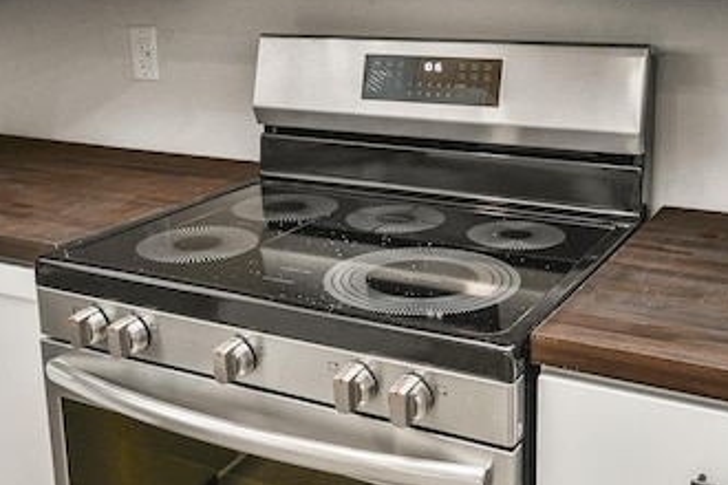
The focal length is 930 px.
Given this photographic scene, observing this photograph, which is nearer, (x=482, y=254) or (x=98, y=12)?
(x=482, y=254)

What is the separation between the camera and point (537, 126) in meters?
1.49

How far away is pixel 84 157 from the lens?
2047 mm

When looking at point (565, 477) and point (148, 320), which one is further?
point (148, 320)

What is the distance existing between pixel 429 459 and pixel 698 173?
27.8 inches

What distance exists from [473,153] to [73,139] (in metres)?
1.07

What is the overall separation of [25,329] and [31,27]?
92 centimetres

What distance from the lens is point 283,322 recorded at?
1185 mm

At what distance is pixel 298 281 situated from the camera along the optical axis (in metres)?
1.27

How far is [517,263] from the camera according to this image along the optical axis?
1322 millimetres

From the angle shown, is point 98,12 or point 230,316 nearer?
point 230,316

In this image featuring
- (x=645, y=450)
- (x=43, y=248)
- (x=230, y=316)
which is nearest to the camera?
(x=645, y=450)

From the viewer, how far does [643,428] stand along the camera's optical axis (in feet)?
3.33

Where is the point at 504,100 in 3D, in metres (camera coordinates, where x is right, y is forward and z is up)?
(0.23, 1.51, 0.24)

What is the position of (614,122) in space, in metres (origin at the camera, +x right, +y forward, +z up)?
(0.39, 1.43, 0.19)

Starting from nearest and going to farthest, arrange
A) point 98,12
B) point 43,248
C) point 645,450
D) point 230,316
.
point 645,450 → point 230,316 → point 43,248 → point 98,12

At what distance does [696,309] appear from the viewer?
1.10m

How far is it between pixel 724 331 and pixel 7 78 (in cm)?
183

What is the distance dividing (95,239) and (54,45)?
0.86 metres

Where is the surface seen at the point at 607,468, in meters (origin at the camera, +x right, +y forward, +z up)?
(0.27, 1.05, -0.25)

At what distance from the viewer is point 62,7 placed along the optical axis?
2.09m

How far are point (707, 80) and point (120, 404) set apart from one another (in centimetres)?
102

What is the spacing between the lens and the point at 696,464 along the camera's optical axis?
997 mm
